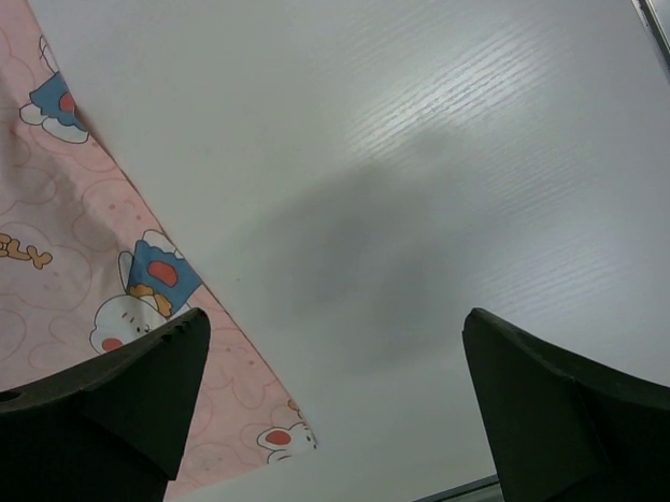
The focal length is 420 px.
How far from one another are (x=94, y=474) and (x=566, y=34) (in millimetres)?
309

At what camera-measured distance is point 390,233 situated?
30.3 centimetres

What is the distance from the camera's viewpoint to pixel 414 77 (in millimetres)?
276

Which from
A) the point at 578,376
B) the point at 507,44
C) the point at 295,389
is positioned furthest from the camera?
the point at 295,389

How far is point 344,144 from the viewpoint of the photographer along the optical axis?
11.56 inches

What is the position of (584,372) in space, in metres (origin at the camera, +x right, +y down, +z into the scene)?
(0.051, 0.025, 0.086)

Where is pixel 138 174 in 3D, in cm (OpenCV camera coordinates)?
(-15.1, -5.9, 32.6)

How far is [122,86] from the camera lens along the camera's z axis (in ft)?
1.024

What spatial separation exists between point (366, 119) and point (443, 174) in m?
0.064

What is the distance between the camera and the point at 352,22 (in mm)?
274

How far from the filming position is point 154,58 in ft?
0.994

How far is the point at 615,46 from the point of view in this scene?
0.826 feet

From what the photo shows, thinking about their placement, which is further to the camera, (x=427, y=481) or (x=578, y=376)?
(x=427, y=481)

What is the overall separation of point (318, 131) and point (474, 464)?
286 millimetres

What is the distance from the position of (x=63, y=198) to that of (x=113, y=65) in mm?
107

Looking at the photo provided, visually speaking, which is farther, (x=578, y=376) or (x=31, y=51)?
(x=31, y=51)

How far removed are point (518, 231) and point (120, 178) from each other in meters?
0.296

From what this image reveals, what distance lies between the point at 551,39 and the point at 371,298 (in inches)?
8.07

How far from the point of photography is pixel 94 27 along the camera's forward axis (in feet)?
1.003

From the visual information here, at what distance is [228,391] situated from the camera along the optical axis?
0.356 metres

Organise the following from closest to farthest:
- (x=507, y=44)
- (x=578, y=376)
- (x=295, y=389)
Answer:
(x=578, y=376) → (x=507, y=44) → (x=295, y=389)

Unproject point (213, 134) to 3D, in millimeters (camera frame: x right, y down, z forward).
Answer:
(-89, -85, 309)

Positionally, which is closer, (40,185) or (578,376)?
(578,376)
